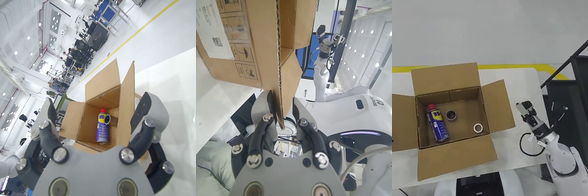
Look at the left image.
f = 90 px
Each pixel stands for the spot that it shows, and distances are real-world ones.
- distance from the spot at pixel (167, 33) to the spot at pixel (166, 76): 134.8 cm.
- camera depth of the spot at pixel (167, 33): 112.4 cm.
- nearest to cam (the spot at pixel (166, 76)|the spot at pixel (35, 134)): The spot at pixel (35, 134).
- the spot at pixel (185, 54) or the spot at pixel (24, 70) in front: The spot at pixel (185, 54).
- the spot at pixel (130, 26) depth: 219.3 cm.
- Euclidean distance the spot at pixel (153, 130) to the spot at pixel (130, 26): 299.7 cm.
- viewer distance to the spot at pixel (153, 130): 7.0 cm.
